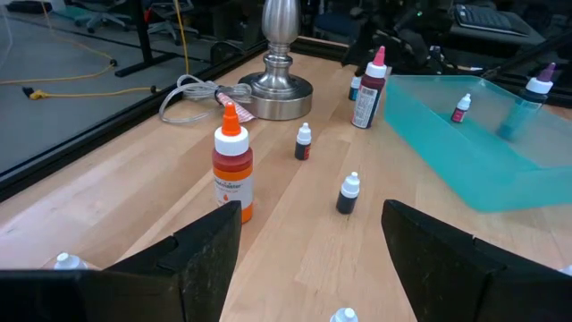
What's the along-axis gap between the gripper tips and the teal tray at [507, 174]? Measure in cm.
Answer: 17.1 cm
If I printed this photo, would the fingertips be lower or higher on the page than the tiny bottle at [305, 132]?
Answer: lower
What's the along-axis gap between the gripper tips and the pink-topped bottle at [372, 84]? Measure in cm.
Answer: 33.0 cm
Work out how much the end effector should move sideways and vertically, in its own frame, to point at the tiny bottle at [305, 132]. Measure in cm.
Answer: right: 0.9 cm, then down: 3.0 cm
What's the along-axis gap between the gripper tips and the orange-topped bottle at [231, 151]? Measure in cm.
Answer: 12.5 cm
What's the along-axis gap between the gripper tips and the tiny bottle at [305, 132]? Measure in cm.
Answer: 25.3 cm
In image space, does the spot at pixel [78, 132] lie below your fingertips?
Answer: no
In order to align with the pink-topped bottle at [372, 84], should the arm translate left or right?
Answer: right
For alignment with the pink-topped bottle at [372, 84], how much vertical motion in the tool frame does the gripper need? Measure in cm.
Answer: up: 2.2 cm
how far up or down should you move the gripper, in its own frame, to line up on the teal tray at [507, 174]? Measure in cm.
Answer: down: 5.3 cm
